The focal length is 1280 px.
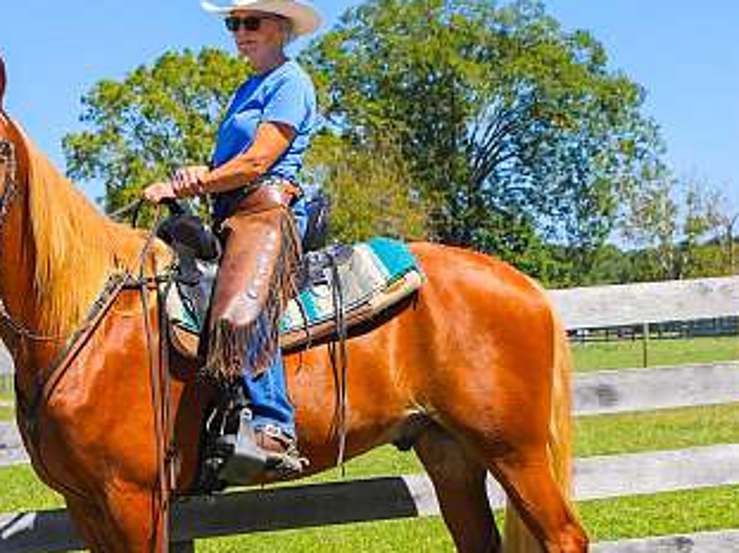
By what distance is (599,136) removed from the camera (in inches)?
2442

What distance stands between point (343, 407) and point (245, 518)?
2.90ft

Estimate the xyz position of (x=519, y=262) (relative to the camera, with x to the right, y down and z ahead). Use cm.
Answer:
(671, -63, 5754)

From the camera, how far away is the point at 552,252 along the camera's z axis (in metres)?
61.7

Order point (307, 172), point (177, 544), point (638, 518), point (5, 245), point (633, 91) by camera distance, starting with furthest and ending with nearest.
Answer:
1. point (633, 91)
2. point (307, 172)
3. point (638, 518)
4. point (177, 544)
5. point (5, 245)

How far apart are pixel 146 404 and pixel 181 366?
227 millimetres

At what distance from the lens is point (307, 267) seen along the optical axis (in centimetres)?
536

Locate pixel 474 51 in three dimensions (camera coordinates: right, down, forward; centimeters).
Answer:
(491, -1061, 6055)

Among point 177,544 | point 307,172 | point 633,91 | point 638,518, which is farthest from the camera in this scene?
point 633,91

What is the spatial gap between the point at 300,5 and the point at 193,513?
2290 mm

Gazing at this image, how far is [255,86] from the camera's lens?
5.21 meters

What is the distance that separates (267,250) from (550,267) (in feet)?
176

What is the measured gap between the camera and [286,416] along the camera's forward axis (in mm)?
5094

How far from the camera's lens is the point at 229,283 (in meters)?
4.96

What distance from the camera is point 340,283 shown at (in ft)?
17.5

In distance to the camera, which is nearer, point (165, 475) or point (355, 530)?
point (165, 475)

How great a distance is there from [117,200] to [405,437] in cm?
3327

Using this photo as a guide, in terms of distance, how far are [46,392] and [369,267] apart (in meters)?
1.44

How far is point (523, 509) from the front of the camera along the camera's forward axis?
560 centimetres

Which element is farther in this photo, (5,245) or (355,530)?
(355,530)

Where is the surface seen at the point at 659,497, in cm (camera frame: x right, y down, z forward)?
(278, 212, 1225)

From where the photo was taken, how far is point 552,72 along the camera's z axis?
198ft

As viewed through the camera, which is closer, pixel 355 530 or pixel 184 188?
pixel 184 188
